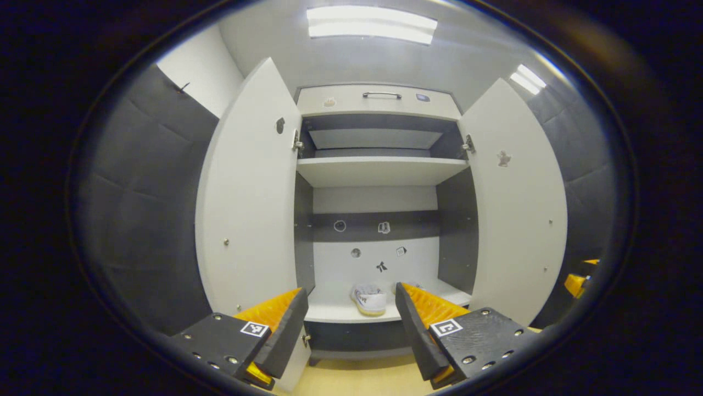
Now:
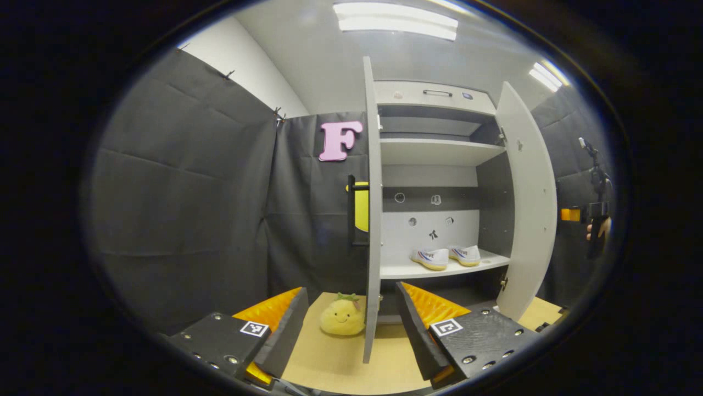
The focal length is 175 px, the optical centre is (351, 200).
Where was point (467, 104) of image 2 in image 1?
[422, 107]
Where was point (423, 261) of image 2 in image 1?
[358, 304]
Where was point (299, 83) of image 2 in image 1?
hidden
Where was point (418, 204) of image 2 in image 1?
[363, 233]
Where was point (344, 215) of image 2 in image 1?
hidden
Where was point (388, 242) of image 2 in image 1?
[324, 276]
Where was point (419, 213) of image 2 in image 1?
[364, 243]
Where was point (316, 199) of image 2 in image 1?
hidden
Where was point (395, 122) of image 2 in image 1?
[333, 137]
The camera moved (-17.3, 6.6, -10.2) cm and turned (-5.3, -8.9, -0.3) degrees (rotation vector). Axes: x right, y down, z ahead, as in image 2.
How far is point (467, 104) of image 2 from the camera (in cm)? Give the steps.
Match in image 1: (422, 107)
Lens distortion: too large to triangulate
Depth ≈ 48.1 cm
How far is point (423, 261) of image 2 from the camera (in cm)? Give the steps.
Match in image 1: (358, 304)
Lens distortion: too large to triangulate
Depth ≈ 56.9 cm
